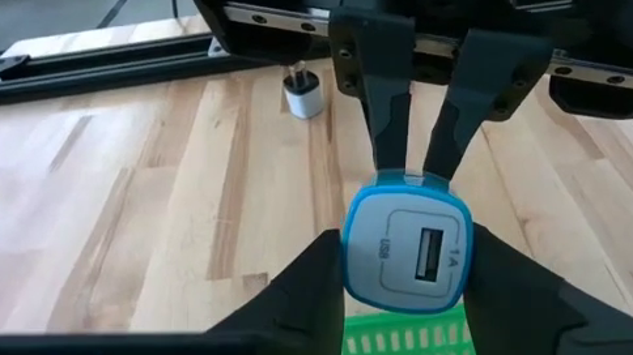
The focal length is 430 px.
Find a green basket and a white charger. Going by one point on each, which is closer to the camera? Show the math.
Green basket: pixel (396, 343), depth: about 20.6 cm
White charger: pixel (408, 227), depth: about 9.4 cm
Compare the depths: 9.4 < 20.6
Closer: white charger
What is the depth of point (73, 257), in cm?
31.1
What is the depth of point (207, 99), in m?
0.448
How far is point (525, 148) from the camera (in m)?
0.348
